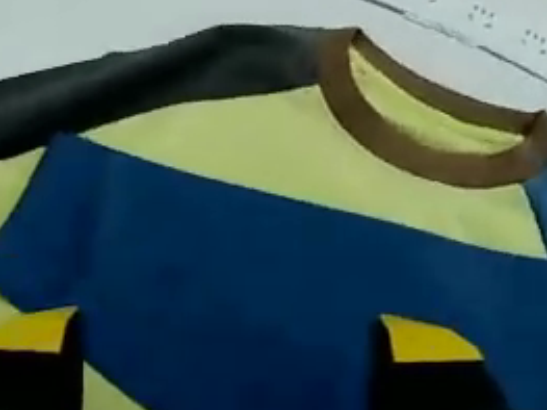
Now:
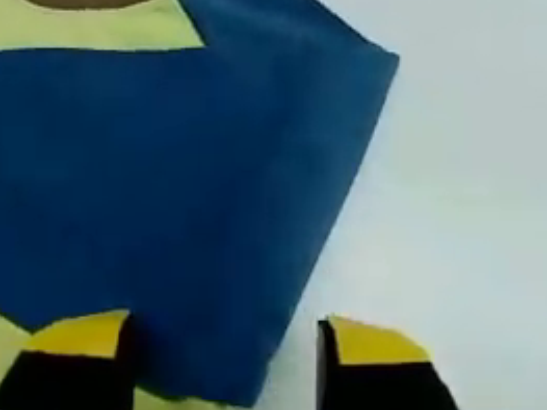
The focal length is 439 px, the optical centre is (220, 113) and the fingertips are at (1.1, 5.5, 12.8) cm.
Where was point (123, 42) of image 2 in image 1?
[473, 235]
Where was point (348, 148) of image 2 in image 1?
out of view
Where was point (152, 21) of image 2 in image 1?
[502, 216]
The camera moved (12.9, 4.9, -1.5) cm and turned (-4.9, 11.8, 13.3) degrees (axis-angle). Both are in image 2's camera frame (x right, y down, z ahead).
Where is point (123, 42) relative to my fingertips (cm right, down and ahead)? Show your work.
Match in image 1: (473, 235)
Lens distortion: too large to triangulate
Estimated depth ≈ 19.7 cm
Right of the camera = (x - centre x) × depth / focal length = (123 - 220) × 19.7 / 439 = -4.4 cm
Down from the camera = (y - centre y) × depth / focal length = (42 - 113) × 19.7 / 439 = -3.2 cm
Offset = (right, down, depth) - fingertips = (-4.4, -3.2, 19.7) - (1.1, 5.5, 12.8) = (-5.5, -8.7, 6.9) cm
Between the fingers? no
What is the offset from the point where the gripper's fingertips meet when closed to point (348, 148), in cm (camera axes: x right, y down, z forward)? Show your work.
Match in image 1: out of view, so can't triangulate
Estimated depth ≈ 15.9 cm
Right of the camera ≈ 4.8 cm
Down from the camera ≈ 1.3 cm
Offset = (right, down, depth) - fingertips = (4.8, 1.3, 15.9) - (1.1, 5.5, 12.8) = (3.7, -4.2, 3.1) cm
Between the fingers? no
